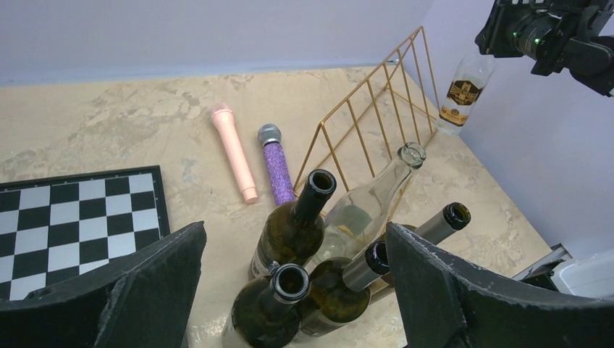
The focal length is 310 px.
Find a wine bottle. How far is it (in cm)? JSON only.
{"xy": [335, 302], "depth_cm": 33.6}
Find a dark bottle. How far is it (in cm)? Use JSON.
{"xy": [450, 220], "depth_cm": 33.1}
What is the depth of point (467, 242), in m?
0.697
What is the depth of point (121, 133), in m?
0.595
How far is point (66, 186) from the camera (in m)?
0.490
